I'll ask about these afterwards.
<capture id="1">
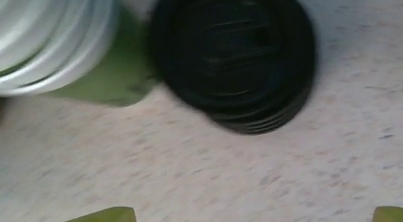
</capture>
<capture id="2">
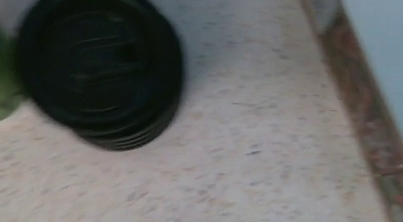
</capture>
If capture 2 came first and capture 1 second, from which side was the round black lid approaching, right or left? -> left
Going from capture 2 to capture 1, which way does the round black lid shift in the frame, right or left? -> right
